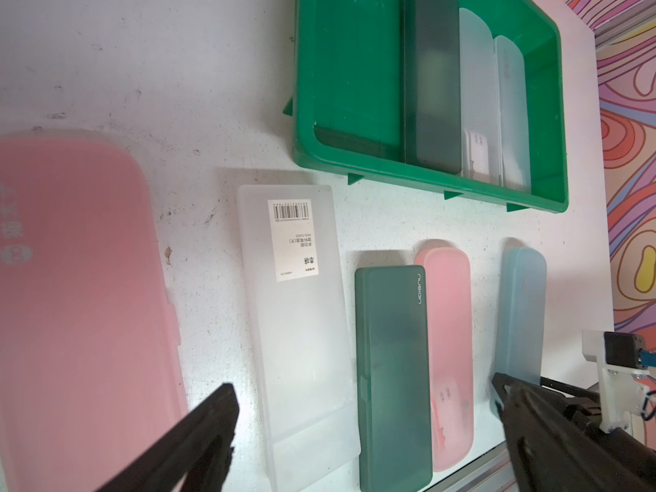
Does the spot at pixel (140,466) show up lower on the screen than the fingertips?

Yes

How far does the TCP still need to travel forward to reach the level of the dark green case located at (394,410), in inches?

Approx. 3.9 in

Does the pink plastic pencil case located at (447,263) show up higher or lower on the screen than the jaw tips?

Higher

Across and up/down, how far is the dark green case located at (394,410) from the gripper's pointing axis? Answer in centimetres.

Right 2.3 cm; down 15.1 cm

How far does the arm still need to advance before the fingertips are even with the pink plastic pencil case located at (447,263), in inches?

Approx. 7.8 in

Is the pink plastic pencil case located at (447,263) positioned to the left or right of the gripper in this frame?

Right

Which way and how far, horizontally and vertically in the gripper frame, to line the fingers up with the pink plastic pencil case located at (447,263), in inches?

Right 3.4 in; down 2.7 in

